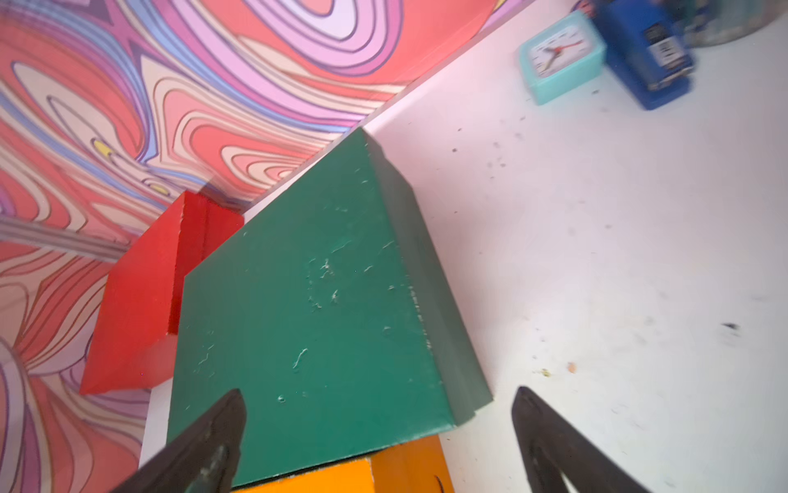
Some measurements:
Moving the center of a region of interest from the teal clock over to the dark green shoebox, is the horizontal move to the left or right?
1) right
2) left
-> 2) left
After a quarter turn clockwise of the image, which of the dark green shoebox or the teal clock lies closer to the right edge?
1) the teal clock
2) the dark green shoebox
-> 1) the teal clock
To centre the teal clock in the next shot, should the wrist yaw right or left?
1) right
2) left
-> 1) right
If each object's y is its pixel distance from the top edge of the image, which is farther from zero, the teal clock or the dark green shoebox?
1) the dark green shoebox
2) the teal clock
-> 1) the dark green shoebox
